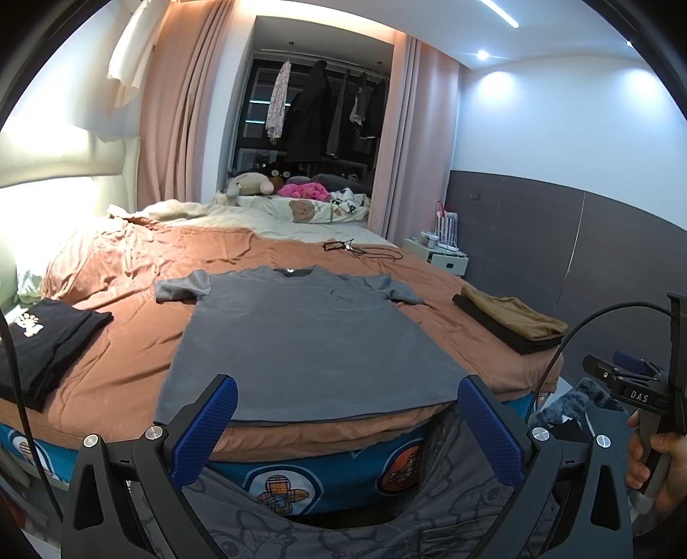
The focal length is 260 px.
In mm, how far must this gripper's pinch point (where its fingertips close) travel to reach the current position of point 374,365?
356

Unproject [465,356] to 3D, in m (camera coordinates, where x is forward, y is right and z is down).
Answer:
(0.540, 0.266, 0.135)

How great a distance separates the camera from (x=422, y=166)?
1891 millimetres

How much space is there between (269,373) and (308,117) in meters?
2.114

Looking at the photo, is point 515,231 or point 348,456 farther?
point 515,231

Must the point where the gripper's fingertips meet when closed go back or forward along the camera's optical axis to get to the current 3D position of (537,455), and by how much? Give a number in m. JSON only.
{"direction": "back", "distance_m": 0.078}

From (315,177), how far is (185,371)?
6.471 feet

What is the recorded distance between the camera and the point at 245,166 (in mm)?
2271

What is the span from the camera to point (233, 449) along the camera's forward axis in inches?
11.16

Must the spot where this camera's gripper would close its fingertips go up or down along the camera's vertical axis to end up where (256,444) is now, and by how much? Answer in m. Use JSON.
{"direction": "down", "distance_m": 0.163}

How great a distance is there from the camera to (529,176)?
54.30 inches

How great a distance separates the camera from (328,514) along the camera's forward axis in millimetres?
440

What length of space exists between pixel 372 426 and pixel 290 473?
165 millimetres

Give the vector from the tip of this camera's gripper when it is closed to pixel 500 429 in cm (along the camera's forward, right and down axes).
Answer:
(-6.2, 5.2, 1.0)

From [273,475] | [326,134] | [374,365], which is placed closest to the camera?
[273,475]

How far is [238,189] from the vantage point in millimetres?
1642

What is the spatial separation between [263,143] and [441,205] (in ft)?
5.816

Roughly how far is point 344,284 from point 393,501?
2.181 feet

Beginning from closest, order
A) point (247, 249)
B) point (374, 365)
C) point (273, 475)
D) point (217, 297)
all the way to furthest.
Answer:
point (273, 475)
point (374, 365)
point (217, 297)
point (247, 249)

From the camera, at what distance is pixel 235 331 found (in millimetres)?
498

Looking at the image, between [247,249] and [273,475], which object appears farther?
[247,249]

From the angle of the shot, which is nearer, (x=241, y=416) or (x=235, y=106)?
(x=241, y=416)

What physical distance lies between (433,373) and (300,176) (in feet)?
6.798

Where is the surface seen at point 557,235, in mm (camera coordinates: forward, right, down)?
(1239, 1329, -377)

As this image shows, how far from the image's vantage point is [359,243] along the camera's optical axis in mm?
1475

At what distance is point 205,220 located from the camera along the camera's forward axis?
1.126 metres

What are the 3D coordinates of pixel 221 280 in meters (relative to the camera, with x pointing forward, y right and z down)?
(0.725, -0.371, -0.045)
